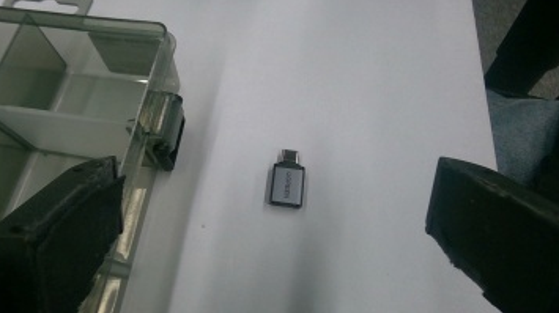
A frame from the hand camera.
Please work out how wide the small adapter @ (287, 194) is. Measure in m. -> Close to 0.013 metres.
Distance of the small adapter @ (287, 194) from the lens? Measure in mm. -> Around 147 millimetres.
